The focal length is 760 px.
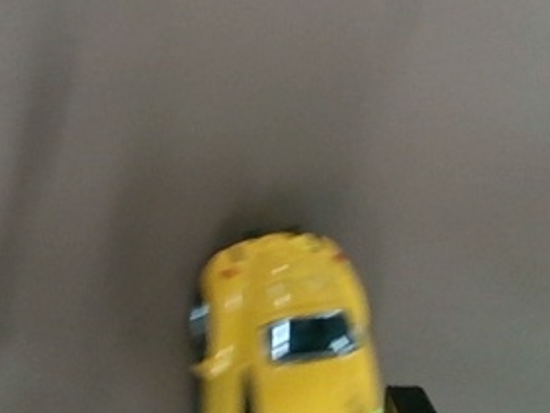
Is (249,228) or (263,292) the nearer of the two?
(263,292)

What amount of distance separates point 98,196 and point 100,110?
0.02 m

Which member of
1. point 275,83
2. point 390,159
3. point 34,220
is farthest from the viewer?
point 390,159

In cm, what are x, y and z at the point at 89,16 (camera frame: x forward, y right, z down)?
(18.3, -4.7, -4.7)

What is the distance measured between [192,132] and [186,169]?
0.01 m

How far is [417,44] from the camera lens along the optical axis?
22.6 cm

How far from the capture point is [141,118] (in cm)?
19.4

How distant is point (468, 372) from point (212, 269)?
0.339ft

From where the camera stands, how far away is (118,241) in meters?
0.20

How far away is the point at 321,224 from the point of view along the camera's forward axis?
22.4cm

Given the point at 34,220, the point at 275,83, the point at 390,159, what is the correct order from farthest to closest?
the point at 390,159 → the point at 275,83 → the point at 34,220

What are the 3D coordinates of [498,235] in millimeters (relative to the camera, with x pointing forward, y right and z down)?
(253, 71, 9)

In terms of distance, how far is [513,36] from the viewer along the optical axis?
0.24m

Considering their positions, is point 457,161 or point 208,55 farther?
point 457,161

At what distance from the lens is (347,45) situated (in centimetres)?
21.6

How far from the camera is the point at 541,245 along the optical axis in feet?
0.86

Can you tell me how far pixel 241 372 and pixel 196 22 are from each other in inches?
3.52

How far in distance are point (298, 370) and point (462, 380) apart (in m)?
0.09

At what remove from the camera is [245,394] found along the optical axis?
0.629 feet

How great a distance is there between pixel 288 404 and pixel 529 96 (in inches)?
5.04

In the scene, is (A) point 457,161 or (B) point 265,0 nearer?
(B) point 265,0

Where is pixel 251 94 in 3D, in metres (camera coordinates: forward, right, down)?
(0.206, -0.007, -0.031)

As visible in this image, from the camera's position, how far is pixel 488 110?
0.24 meters
